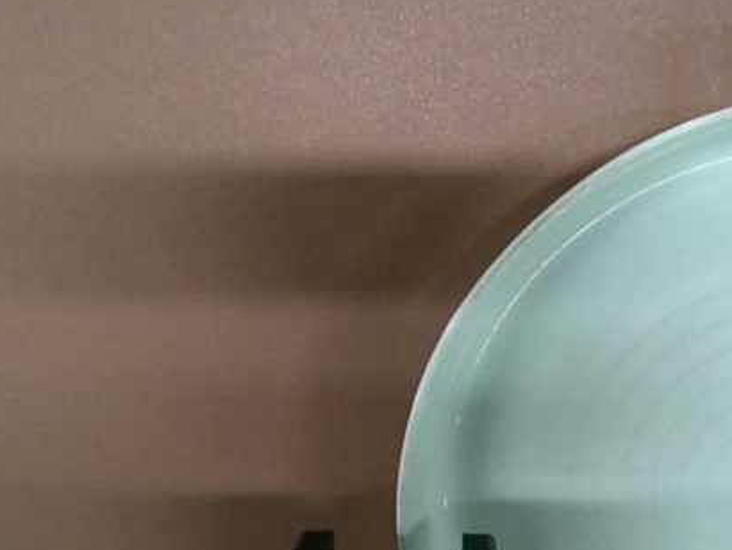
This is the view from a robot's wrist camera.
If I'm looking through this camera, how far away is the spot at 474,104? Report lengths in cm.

About 14.9 centimetres.

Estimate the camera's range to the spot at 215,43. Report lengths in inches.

5.9 inches from the camera.

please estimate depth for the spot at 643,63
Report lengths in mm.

Roughly 144 millimetres from the viewpoint.

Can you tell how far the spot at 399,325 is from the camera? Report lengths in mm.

The depth is 160 millimetres.

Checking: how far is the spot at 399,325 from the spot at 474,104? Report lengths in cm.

Close to 5.2 centimetres.

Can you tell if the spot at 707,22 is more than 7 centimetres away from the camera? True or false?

true

